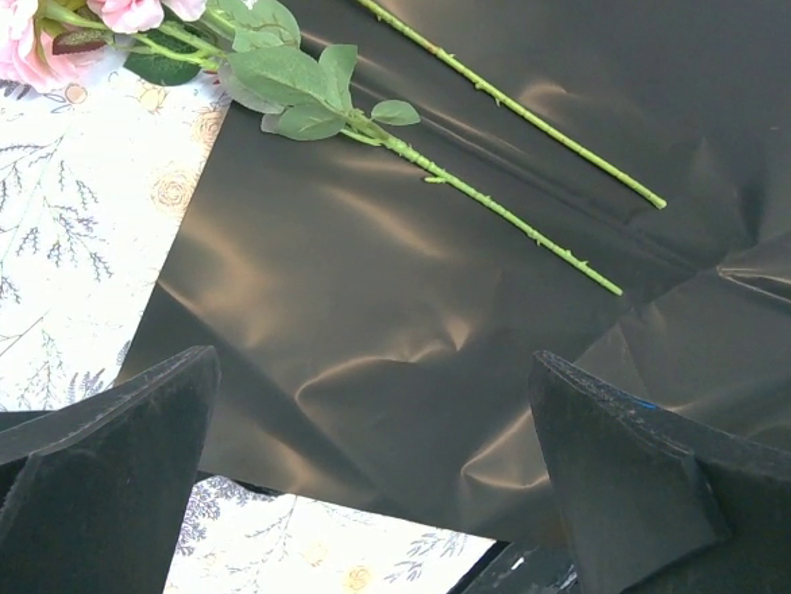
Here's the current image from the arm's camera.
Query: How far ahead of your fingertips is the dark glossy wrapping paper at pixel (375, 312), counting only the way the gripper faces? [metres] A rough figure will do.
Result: The approach-axis offset between the TCP and the dark glossy wrapping paper at pixel (375, 312) is 0.13 m.
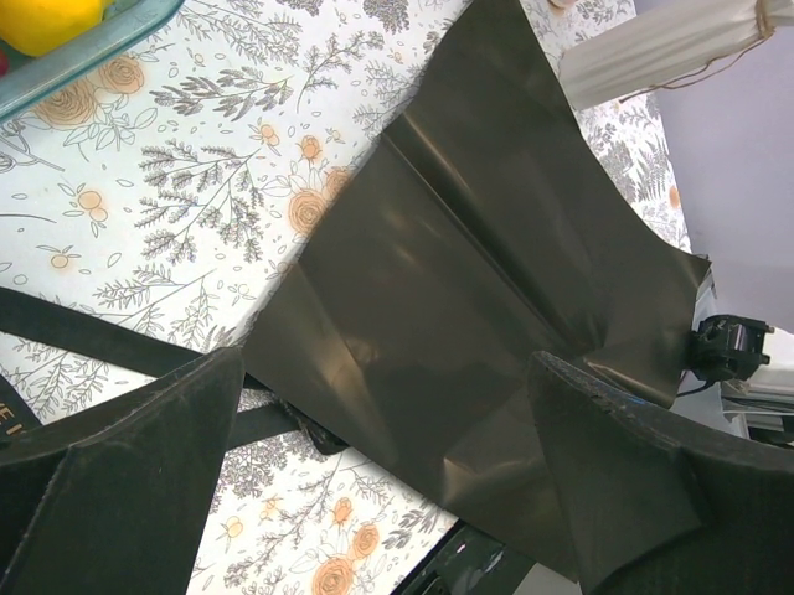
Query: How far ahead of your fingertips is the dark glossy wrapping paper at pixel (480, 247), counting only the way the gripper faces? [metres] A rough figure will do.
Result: The approach-axis offset between the TCP and the dark glossy wrapping paper at pixel (480, 247) is 0.30 m.
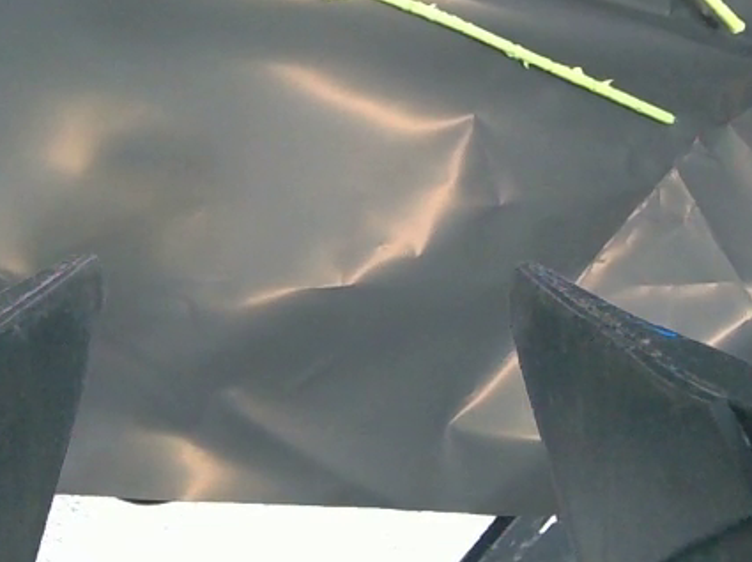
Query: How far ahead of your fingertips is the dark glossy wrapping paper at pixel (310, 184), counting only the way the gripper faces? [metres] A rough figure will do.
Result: The approach-axis offset between the TCP and the dark glossy wrapping paper at pixel (310, 184) is 0.11 m.
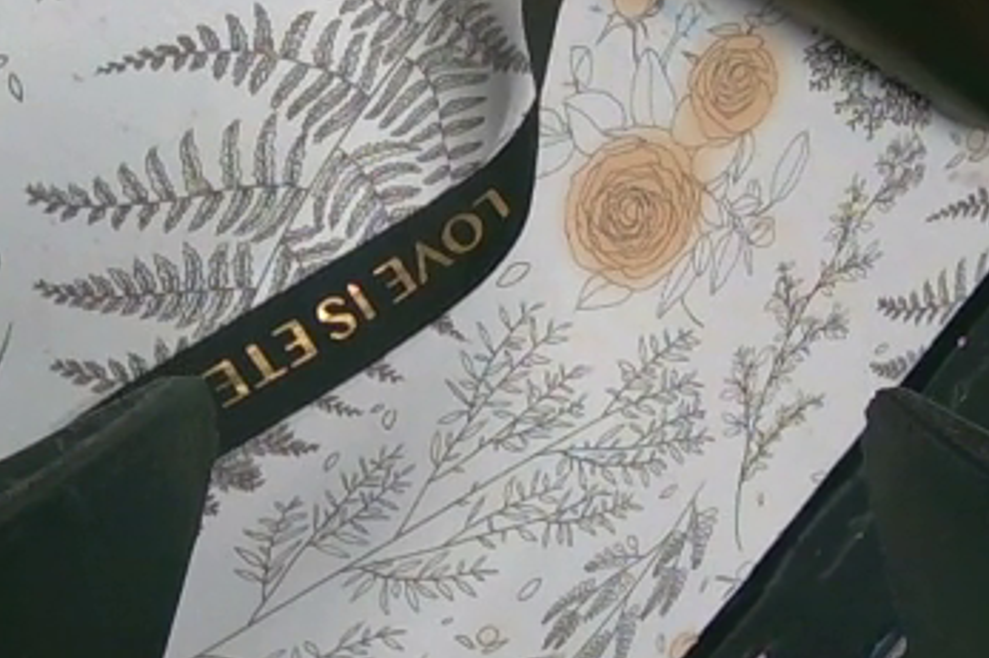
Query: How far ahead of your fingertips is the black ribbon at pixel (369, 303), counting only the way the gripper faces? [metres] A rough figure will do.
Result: The approach-axis offset between the TCP and the black ribbon at pixel (369, 303) is 0.08 m.
